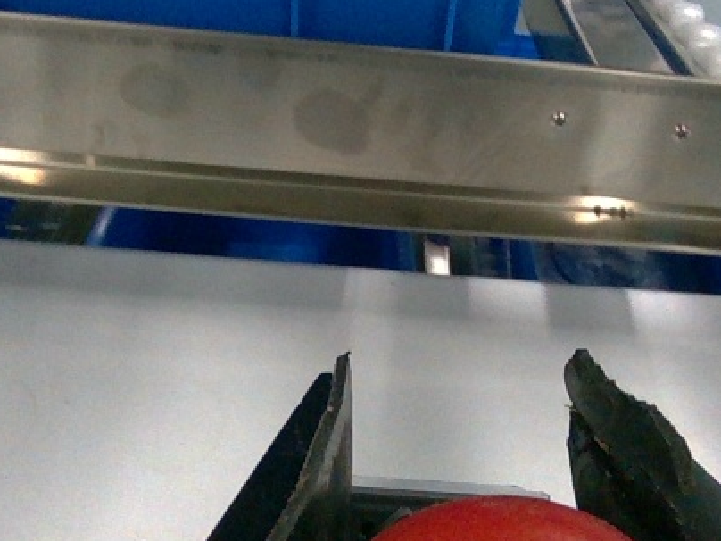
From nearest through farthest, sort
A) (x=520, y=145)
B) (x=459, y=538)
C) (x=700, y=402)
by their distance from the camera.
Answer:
1. (x=459, y=538)
2. (x=520, y=145)
3. (x=700, y=402)

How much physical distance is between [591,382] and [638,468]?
17 millimetres

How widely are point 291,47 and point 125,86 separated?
0.08 m

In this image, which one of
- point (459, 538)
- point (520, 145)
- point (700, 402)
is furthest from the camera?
point (700, 402)

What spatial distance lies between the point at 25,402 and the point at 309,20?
0.25 metres

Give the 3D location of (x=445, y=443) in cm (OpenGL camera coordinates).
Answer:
(4.6, -9.3, -38.8)

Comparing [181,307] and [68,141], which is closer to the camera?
[68,141]

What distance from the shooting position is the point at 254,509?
71mm

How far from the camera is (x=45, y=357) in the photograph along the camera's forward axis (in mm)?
414

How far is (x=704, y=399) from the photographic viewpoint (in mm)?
410

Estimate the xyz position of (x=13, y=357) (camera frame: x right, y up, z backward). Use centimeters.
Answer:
(-19.4, -4.9, -41.3)

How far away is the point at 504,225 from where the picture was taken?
1.202 ft

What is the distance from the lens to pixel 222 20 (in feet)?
1.03

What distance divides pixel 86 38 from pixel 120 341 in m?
0.18

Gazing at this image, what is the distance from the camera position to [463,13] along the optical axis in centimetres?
30.5

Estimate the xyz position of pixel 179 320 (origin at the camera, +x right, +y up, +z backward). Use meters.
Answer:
(-0.107, -0.029, -0.435)

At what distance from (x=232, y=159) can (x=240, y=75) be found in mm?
47

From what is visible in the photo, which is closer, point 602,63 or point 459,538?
point 459,538

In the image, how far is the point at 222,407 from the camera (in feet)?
1.31

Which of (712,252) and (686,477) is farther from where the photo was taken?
(712,252)

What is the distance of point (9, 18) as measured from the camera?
303mm

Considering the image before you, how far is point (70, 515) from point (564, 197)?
0.29 meters

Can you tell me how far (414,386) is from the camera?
410 mm
